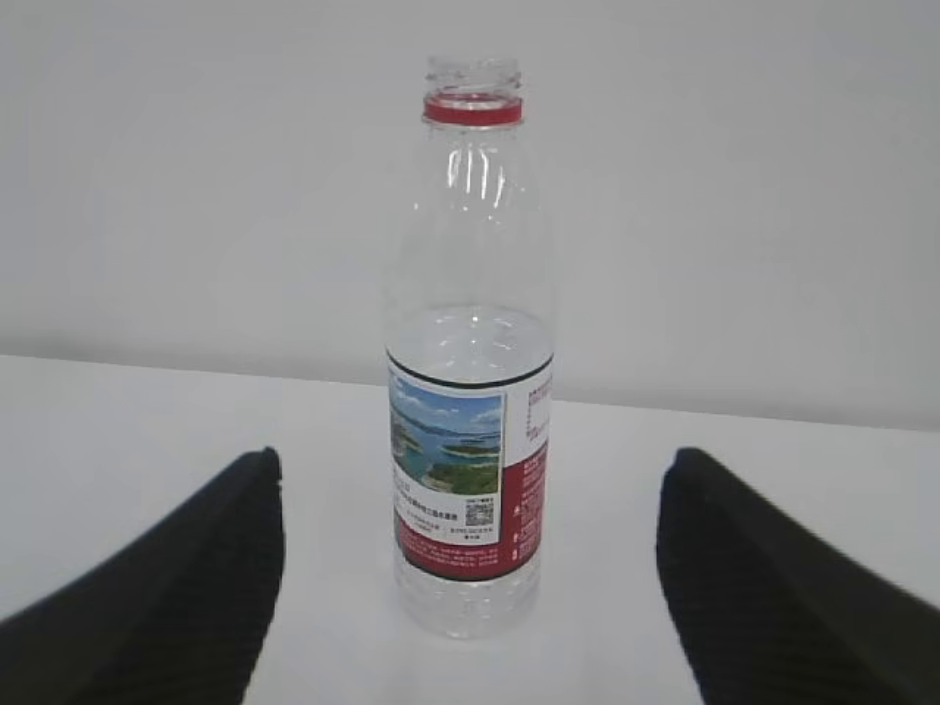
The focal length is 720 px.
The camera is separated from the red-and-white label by 25.3 cm.
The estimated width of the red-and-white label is 5.8 cm.
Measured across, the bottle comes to 5.9 cm.
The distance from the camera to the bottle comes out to 23.8 cm.
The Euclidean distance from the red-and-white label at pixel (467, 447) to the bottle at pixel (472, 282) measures 5.9 cm.
